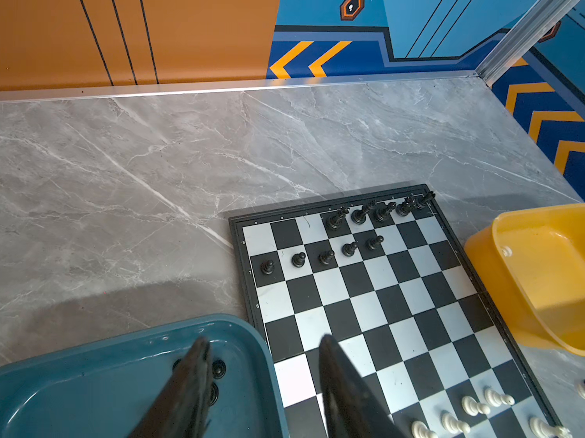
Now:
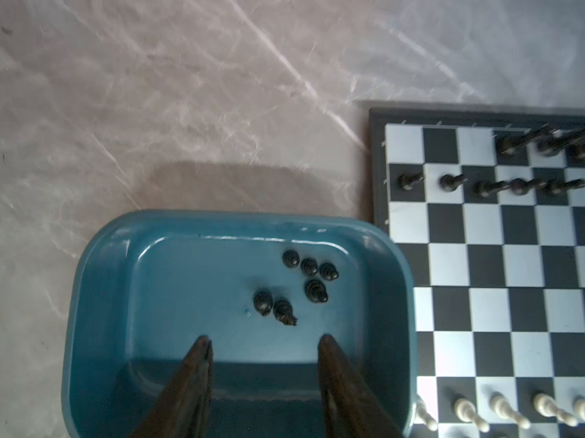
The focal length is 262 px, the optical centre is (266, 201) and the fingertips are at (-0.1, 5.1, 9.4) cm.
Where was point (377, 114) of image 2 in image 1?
[235, 221]
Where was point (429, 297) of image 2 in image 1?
[306, 363]
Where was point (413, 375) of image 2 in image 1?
out of view
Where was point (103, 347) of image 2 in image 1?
out of view
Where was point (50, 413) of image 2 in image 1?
out of view
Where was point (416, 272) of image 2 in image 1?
[291, 344]
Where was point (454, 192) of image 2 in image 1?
[304, 266]
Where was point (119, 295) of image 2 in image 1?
out of view
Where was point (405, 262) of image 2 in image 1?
[264, 342]
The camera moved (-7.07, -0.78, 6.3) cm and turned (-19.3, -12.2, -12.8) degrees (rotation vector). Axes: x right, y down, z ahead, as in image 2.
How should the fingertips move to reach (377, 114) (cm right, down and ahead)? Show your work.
Same point in image 1: (235, 221)
Lens distortion: small
With the camera's turn undone = (235, 221) rotated by (19.3, 12.2, 12.8) degrees = (297, 130)
Parallax in x = 297 − 377 = -80 px
Pixels from centre = 297 − 266 = 31 px
Depth = (focal length × move right − pixels from centre × move ahead) ÷ parallax = (262 × (-7.07) − 31 × 6.3) ÷ (-80) = (-1852.34 − 195.3) ÷ (-80) = -2047.64 ÷ (-80) = 25.6 cm
Right of the camera ≈ 10.9 cm
Down from the camera ≈ -7.9 cm
Offset = (right, down, depth) − fingertips = (10.9, -7.9, 25.6) − (-0.1, 5.1, 9.4) = (11.0, -13.0, 16.2) cm
Would closing now pinch that exact spot? no
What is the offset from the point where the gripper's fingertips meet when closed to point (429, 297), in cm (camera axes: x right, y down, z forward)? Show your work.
Same point in image 1: (306, 363)
Lens distortion: small
With the camera's turn undone = (306, 363) rotated by (19.3, 12.2, 12.8) degrees = (331, 273)
Parallax in x = 331 − 429 = -98 px
Pixels from centre = 331 − 266 = 65 px
Depth = (focal length × move right − pixels from centre × move ahead) ÷ parallax = (262 × (-7.07) − 65 × 6.3) ÷ (-98) = (-1852.34 − 409.5) ÷ (-98) = -2261.84 ÷ (-98) = 23.1 cm
Right of the camera ≈ 14.4 cm
Down from the camera ≈ 7.9 cm
Offset = (right, down, depth) − fingertips = (14.4, 7.9, 23.1) − (-0.1, 5.1, 9.4) = (14.5, 2.8, 13.7) cm
Would closing now pinch that exact spot? no
